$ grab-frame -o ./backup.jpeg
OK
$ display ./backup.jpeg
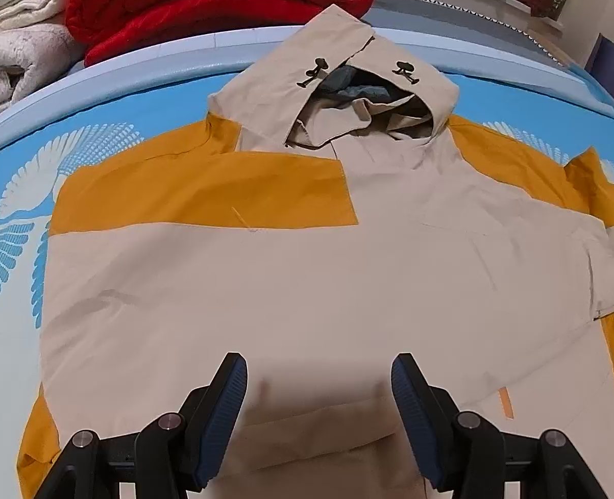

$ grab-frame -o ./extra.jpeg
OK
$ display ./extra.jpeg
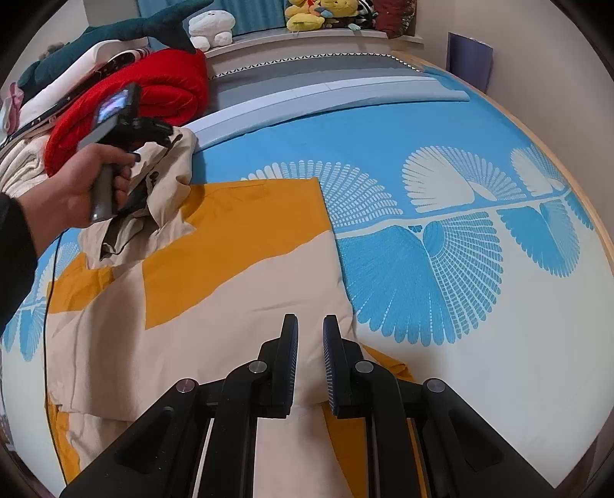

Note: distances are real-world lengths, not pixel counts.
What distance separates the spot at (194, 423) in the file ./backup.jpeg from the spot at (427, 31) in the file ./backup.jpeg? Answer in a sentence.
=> I get 81.5 centimeters.
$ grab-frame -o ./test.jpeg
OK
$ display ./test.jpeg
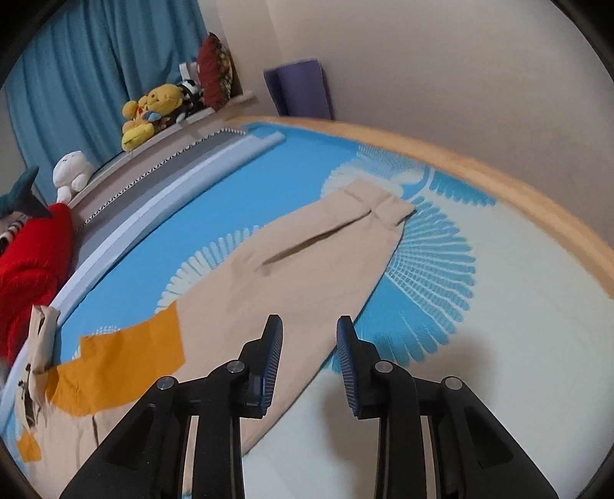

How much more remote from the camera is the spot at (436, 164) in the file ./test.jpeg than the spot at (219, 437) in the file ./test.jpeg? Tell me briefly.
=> Close to 26.3 centimeters.
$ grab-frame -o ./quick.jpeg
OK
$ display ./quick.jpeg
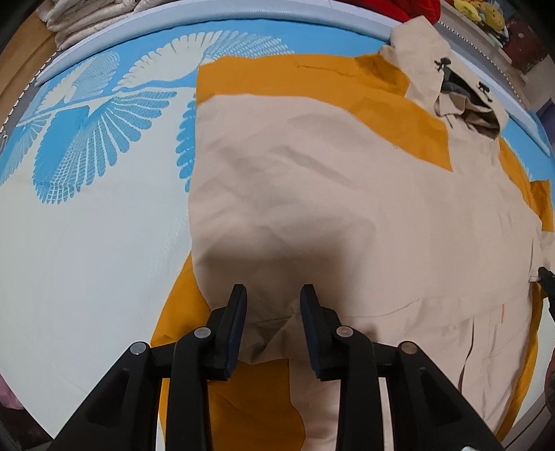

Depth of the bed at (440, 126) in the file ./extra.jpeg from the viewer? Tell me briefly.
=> Looks like 40.8 centimeters.
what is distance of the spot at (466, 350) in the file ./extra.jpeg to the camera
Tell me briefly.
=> About 20.2 centimeters.
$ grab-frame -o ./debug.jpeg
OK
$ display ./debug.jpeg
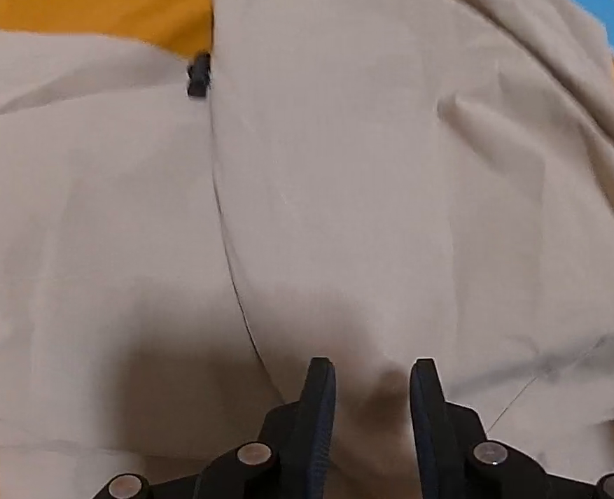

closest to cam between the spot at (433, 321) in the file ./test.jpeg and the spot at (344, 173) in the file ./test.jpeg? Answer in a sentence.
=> The spot at (433, 321) in the file ./test.jpeg is nearer the lens.
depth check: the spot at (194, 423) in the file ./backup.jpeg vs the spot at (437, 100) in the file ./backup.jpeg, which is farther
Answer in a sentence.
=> The more distant is the spot at (437, 100) in the file ./backup.jpeg.
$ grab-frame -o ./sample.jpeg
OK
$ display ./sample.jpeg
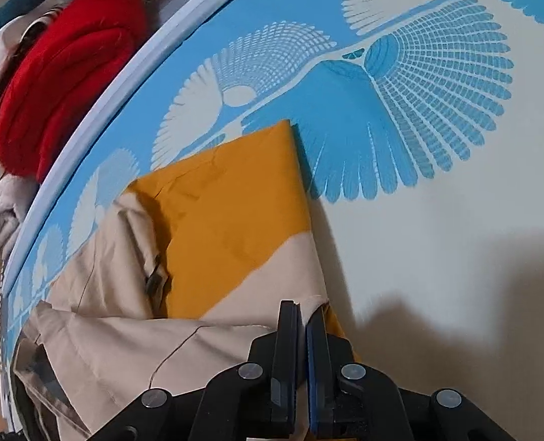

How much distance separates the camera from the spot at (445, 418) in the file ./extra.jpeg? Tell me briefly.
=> Around 4.8 centimeters.
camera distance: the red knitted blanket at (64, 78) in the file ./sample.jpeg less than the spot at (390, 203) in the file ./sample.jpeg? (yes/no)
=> no
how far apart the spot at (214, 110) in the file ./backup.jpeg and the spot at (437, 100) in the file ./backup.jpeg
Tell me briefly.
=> Roughly 20.8 centimeters in a straight line.
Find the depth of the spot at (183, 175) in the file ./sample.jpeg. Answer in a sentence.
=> It's about 29.8 centimeters away.
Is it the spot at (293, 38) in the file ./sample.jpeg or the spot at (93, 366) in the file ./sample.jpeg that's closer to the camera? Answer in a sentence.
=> It looks like the spot at (93, 366) in the file ./sample.jpeg is nearer.
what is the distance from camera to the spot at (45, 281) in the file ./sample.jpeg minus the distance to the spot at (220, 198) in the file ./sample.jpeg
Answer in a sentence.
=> It's 30.9 centimeters farther away.
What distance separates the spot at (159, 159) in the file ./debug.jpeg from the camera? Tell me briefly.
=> 17.0 centimeters or so.
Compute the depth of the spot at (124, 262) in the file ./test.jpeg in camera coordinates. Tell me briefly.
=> Estimated at 39.0 centimeters.
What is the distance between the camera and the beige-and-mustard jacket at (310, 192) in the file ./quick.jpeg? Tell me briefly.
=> 14.1 centimeters, roughly.
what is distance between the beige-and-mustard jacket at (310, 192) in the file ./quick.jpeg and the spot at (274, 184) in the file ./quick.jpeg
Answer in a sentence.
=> It comes to 2.4 centimeters.
